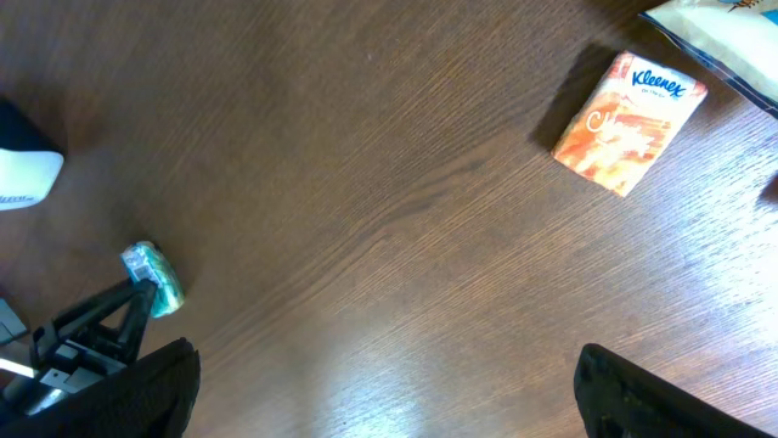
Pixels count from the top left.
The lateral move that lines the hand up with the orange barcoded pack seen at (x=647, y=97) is 0.154 meters right.
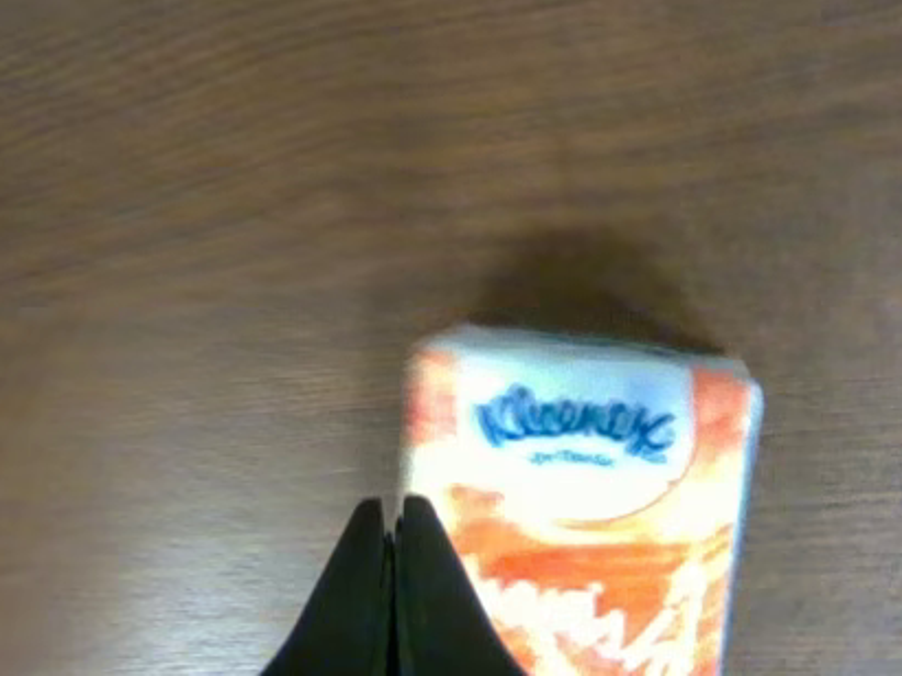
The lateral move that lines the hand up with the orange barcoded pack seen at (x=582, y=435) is 0.029 meters right.
